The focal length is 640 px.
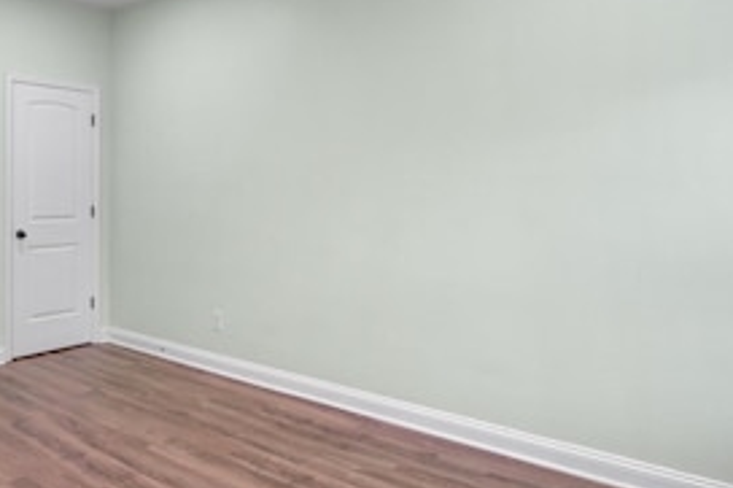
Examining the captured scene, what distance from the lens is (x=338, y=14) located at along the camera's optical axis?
12.4 ft

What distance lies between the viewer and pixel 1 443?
2870 mm

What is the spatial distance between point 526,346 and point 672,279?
2.16ft

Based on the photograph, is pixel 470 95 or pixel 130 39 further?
pixel 130 39

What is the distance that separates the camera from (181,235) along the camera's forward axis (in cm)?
458

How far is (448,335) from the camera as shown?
3542 mm

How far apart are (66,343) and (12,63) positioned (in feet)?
7.27

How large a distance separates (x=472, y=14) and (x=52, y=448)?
3.01 meters

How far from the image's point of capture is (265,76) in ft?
13.5

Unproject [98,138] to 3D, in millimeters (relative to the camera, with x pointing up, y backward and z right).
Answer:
(878, -4850, -2245)

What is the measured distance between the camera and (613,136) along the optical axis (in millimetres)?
3129

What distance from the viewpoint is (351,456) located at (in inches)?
127

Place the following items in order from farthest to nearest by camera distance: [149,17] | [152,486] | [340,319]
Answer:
[149,17]
[340,319]
[152,486]

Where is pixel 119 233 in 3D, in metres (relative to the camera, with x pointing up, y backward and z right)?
(0.09, -4.94, -2.08)

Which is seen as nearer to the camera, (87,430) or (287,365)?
(87,430)

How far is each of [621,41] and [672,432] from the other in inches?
64.5

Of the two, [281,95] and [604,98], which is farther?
[281,95]

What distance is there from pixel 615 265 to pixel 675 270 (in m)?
0.21

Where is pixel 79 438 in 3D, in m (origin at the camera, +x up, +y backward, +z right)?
(-1.01, -3.05, -1.49)

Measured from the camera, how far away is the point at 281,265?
4098 mm

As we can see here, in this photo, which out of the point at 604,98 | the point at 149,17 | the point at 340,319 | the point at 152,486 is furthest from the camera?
the point at 149,17

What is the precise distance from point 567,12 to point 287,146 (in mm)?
1677

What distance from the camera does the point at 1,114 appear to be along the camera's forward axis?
13.2 feet
